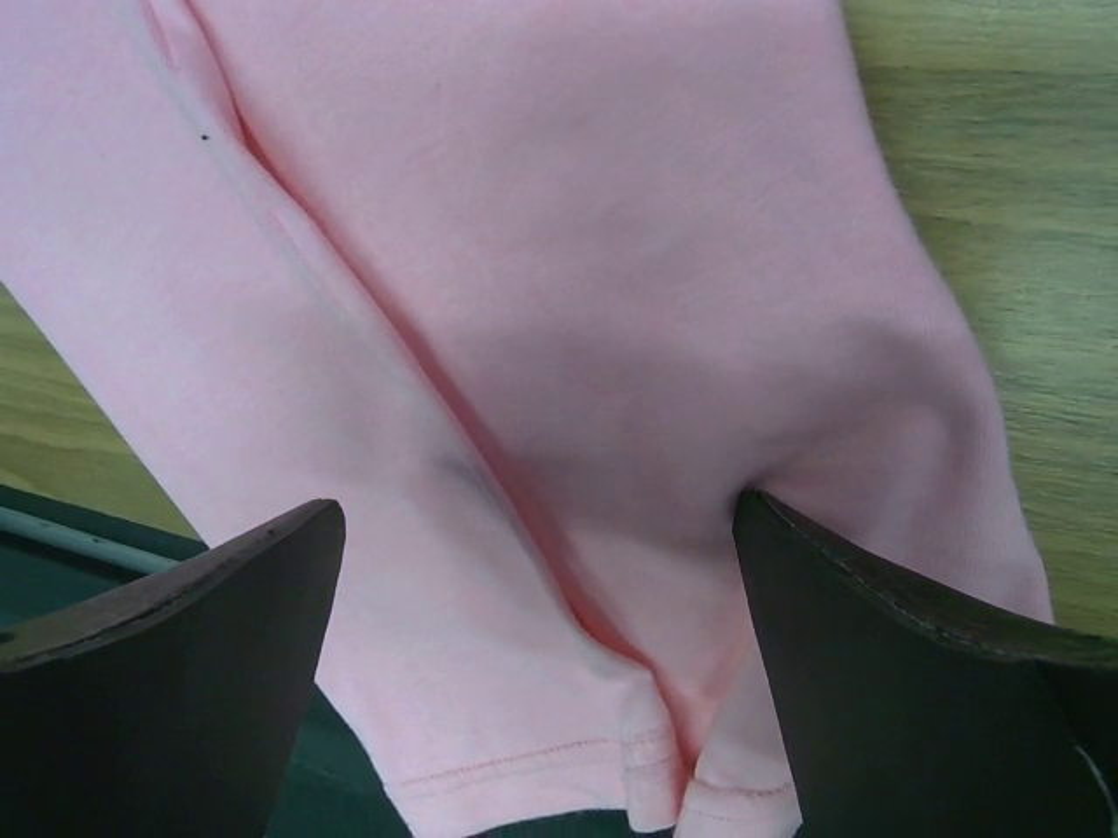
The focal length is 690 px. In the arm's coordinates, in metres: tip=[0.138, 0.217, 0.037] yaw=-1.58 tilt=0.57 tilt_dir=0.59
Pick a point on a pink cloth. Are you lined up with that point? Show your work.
Pink cloth: pixel (526, 278)
Where the gripper would land: (558, 486)
Offset right in the image ≈ -0.005 m
Offset up in the image ≈ 0.048 m
Image right, in the arm's axes = (cos(yaw), sin(yaw)) = (cos(-1.58), sin(-1.58)) = (-0.009, -1.000)
Image up, in the arm's axes = (-sin(yaw), cos(yaw)) = (1.000, -0.009)
Move = offset right × image right + offset up × image up = -0.005 × (-0.009, -1.000) + 0.048 × (1.000, -0.009) = (0.048, 0.005) m
Goal = tip + move = (0.138, 0.217) + (0.048, 0.005) = (0.186, 0.222) m
Length of the move = √(0.048² + 0.005²) = 0.048 m
Lined up (within 0.02 m)? 0.048 ≥ 0.02, so no
